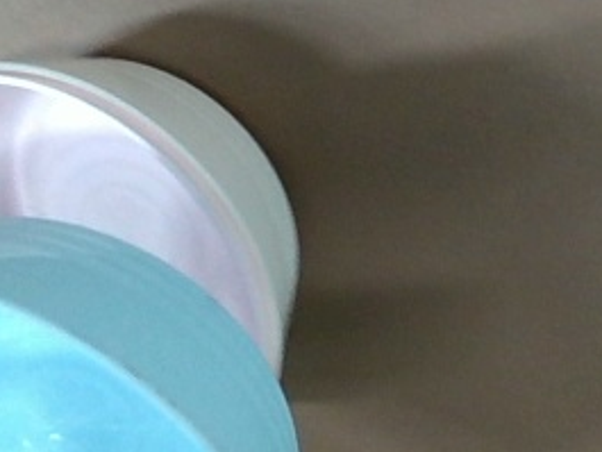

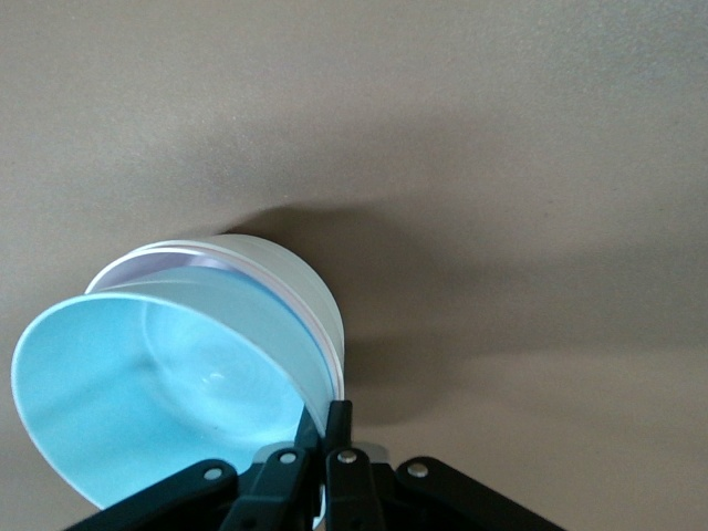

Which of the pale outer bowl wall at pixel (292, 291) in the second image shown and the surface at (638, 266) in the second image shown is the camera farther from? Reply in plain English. The surface at (638, 266) in the second image shown, by depth.
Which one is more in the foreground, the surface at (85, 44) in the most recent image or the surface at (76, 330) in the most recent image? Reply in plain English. It's the surface at (76, 330) in the most recent image.
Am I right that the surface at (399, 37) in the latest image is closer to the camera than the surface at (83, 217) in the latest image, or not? Yes.
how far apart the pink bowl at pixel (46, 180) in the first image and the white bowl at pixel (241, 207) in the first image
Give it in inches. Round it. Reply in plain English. Best guess: 3 inches.
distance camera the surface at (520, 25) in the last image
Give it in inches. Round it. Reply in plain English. Somewhere near 6 inches.
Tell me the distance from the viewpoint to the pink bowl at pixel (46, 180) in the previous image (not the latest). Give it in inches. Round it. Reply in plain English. The depth is 10 inches.
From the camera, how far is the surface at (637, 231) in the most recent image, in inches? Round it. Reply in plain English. 7 inches or so.
